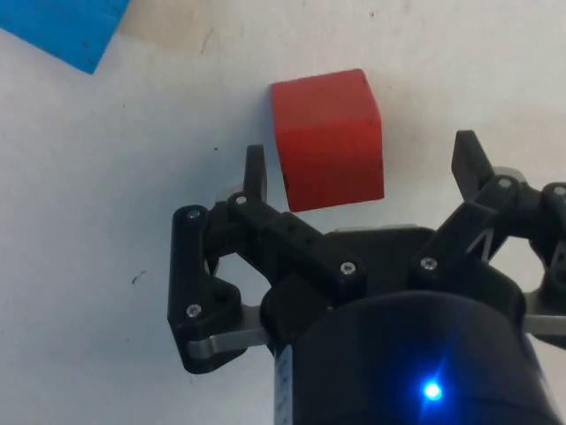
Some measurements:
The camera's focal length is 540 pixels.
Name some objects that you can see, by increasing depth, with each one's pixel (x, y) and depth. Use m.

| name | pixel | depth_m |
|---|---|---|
| blue object | [79, 33] | 0.212 |
| red cube | [328, 127] | 0.243 |

